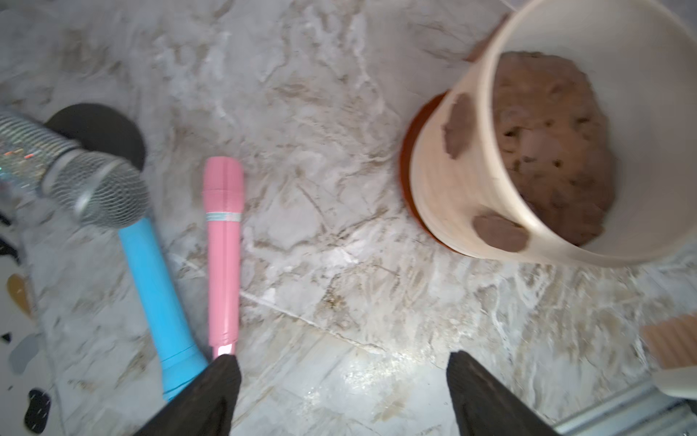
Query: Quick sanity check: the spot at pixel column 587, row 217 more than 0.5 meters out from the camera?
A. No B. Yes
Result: A.
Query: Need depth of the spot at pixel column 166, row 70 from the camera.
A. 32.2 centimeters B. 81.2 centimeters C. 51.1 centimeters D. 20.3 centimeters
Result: A.
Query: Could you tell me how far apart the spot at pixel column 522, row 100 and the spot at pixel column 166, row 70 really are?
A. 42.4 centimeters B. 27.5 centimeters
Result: A.
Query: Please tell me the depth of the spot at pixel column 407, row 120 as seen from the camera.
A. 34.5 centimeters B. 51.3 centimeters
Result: A.
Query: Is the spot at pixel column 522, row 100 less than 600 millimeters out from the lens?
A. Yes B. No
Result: A.
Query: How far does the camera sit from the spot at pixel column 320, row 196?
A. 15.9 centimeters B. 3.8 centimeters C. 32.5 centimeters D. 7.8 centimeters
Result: C.
